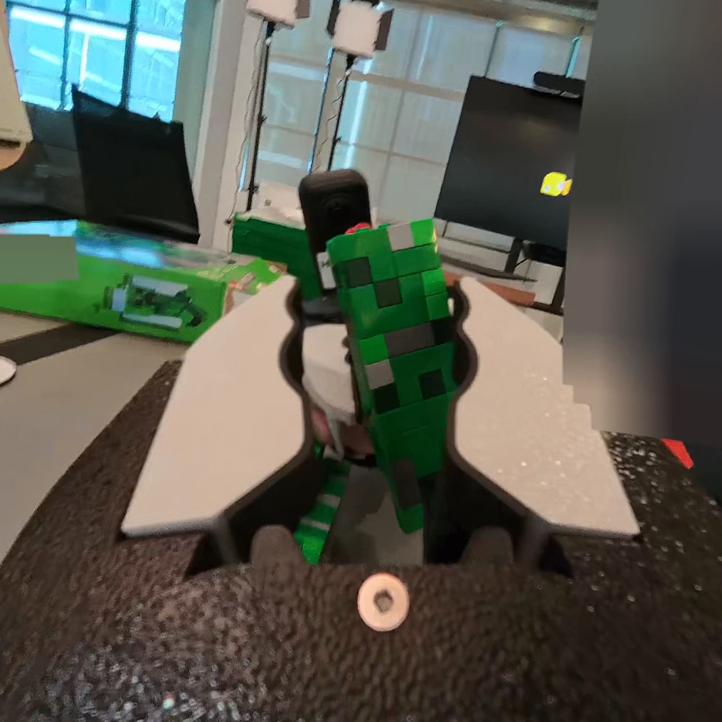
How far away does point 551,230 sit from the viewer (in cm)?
277.0

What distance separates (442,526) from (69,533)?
112 mm

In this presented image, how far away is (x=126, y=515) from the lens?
0.221 ft

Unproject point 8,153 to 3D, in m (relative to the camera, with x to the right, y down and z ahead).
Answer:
(-0.279, -0.167, 0.329)

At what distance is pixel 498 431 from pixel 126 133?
1.56 metres

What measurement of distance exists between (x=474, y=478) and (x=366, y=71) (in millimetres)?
4776

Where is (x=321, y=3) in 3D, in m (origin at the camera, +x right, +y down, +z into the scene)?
(-0.364, -3.450, 3.663)

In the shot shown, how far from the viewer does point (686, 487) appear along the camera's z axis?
68 millimetres

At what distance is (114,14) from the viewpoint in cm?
402.3

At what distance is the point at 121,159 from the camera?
122.9 centimetres

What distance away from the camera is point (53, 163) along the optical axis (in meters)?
3.04

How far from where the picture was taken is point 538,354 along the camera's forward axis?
93mm

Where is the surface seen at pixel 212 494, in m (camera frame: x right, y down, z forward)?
(-0.022, 0.020, 0.069)

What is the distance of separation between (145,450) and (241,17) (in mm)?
5009

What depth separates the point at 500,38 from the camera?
3.54 meters

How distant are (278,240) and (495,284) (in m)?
0.51

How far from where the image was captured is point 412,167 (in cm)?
406.2

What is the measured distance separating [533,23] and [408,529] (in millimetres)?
4754
